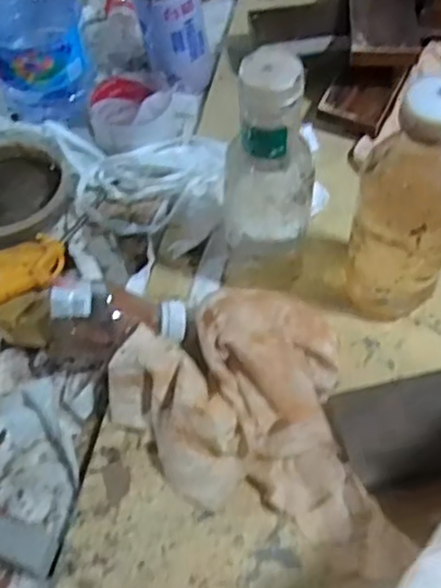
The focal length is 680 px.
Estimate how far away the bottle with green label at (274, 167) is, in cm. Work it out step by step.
Edge pixels: (277, 45), (263, 288)
Physical span: about 17.6 cm
Span in pixels = sqrt((277 - 263)^2 + (288 - 45)^2) = 243 px
Distance from the camera = focal length * physical span / span in pixels = 680 * 17.6 / 243 = 49.3 cm
